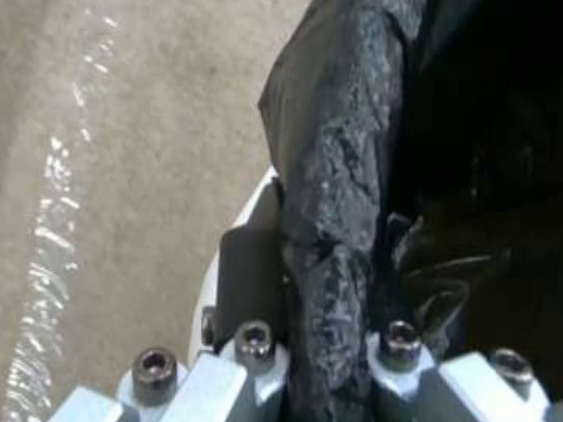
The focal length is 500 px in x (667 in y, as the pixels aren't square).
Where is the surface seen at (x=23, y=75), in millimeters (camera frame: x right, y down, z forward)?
(-281, -110, 528)

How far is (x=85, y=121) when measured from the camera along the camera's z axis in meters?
0.532

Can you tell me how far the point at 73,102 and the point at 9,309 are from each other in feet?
0.603

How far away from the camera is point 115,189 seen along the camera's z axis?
0.515 m

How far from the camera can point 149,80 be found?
0.576 m

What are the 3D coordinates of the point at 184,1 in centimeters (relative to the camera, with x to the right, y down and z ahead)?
(-12.3, -19.9, 63.3)

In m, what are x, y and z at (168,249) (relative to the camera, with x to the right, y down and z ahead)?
(-0.116, 0.030, 0.509)

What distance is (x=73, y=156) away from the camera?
1.685 ft

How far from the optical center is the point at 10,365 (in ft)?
1.398

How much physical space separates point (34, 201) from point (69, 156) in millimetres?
51

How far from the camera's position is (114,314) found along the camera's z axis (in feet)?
1.542

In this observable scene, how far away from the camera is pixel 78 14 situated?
57.9cm

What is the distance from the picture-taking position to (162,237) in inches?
20.15

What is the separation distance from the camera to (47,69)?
541mm

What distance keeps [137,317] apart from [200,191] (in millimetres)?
125
